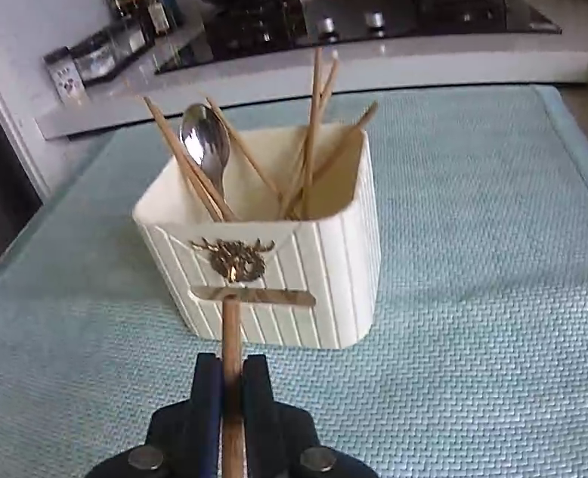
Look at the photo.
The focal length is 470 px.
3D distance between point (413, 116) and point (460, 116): 67mm.
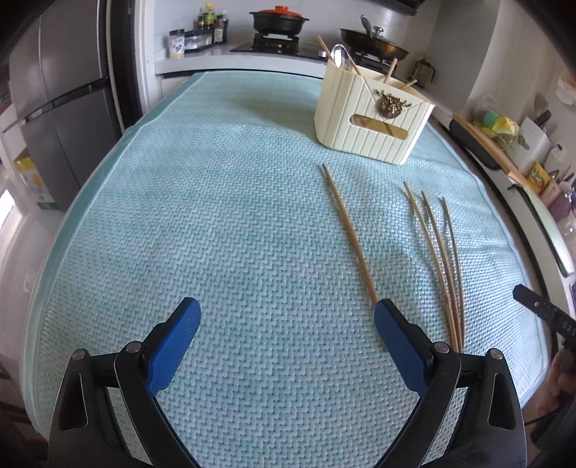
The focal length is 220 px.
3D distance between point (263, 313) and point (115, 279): 139mm.
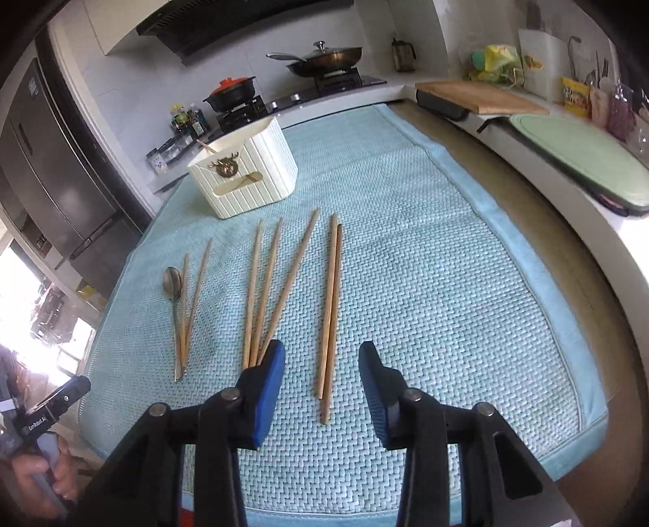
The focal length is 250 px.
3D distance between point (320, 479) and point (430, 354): 135mm.
